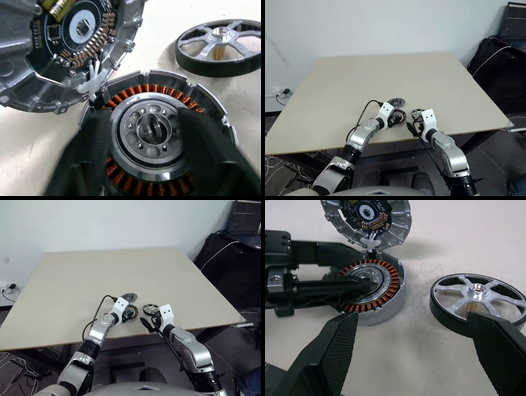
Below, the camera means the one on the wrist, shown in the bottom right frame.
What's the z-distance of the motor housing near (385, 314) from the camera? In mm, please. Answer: I'd estimate 163mm.
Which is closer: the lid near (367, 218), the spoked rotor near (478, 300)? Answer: The spoked rotor is nearer.
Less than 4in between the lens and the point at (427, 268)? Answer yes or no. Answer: No
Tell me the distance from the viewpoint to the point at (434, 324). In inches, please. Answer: 6.5in, roughly.
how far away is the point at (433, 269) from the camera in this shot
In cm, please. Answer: Somewhere near 21.1cm.
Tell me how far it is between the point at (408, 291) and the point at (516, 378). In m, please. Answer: They're about 0.143m apart.
